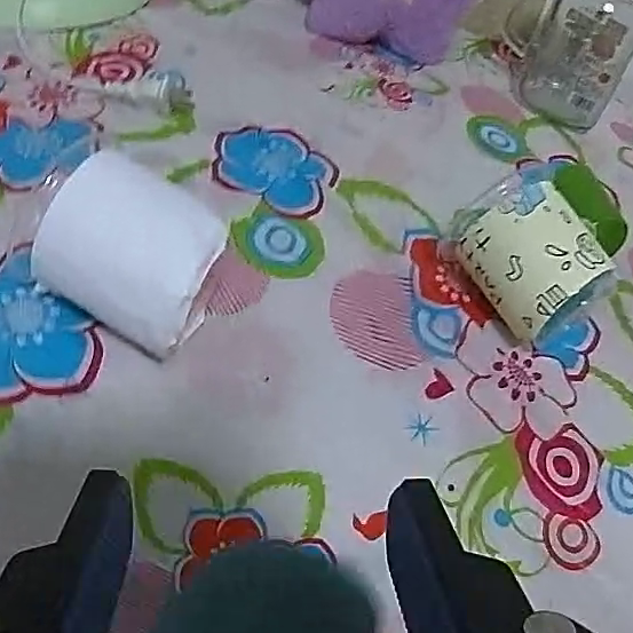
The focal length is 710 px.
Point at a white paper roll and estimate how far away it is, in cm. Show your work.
Pixel: (123, 240)
Edge pixels: (91, 313), (170, 184)
Size in pixels = √((170 − 91)² + (313 − 184)²) = 151 px
Actual size ≈ 6.1 cm
Depth = focal length × actual size / size in pixels = 710 × 6.1 / 151 = 28.7 cm
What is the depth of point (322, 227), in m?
0.382
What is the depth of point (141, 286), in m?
0.270
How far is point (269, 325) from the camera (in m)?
0.329
